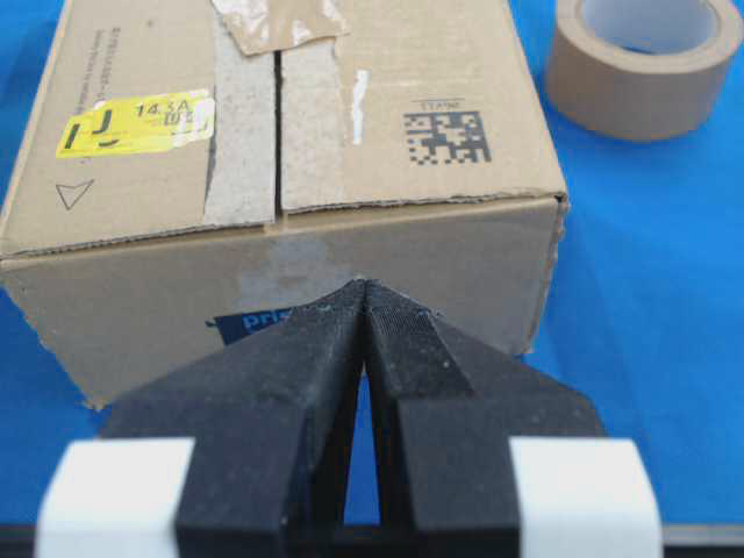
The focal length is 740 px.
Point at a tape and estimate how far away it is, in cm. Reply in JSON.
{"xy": [639, 66], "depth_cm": 38.8}
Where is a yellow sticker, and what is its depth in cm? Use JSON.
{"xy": [158, 122], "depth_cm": 27.8}
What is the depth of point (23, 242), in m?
0.239
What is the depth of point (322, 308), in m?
0.125
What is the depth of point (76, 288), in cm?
25.2
